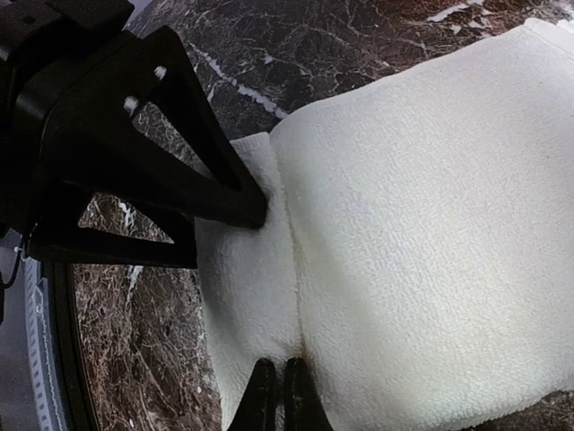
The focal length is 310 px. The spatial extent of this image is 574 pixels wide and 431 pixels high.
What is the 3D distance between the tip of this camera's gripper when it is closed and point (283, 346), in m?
0.009

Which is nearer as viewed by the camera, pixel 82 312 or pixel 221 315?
pixel 221 315

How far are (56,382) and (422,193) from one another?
11.35 inches

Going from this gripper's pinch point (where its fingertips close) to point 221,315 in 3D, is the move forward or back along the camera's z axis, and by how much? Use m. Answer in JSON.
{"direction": "forward", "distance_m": 0.026}

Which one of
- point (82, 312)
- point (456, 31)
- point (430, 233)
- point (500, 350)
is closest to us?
point (500, 350)

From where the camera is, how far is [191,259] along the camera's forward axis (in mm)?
133

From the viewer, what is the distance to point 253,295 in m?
0.11

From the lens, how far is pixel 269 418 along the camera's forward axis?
0.07 meters

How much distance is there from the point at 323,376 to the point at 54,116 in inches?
3.99

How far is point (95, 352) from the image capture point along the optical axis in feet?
0.55

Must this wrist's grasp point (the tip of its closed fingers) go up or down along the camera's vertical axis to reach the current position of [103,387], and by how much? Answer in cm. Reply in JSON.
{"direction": "down", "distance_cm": 5.8}

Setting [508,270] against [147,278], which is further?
[147,278]

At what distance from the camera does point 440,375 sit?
0.07 meters

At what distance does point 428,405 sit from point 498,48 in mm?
136

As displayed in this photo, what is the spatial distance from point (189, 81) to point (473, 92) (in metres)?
0.10

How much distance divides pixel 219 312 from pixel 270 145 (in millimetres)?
76

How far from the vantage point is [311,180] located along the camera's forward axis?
0.12 meters

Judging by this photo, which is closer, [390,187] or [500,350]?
[500,350]

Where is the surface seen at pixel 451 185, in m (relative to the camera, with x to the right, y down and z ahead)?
(0.056, -0.010, 0.088)

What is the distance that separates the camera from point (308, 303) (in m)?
0.10

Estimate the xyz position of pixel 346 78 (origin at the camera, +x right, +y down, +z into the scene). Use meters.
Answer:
(0.033, -0.067, 0.137)

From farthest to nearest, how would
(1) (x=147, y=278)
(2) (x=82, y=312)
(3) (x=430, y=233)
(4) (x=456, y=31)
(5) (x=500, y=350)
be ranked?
(2) (x=82, y=312) → (1) (x=147, y=278) → (4) (x=456, y=31) → (3) (x=430, y=233) → (5) (x=500, y=350)

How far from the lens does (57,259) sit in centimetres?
9.9

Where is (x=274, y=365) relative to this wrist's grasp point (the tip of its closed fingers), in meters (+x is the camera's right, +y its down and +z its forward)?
(-0.002, -0.002, 0.002)

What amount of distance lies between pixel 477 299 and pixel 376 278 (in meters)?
0.03

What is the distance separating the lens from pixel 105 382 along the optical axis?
0.511 feet

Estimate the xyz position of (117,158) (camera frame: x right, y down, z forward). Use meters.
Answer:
(-0.038, -0.014, 0.065)
